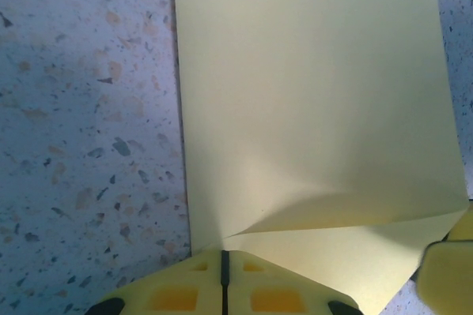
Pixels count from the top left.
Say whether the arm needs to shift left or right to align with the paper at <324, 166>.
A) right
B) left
A
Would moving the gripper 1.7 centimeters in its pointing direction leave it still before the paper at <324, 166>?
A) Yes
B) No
A
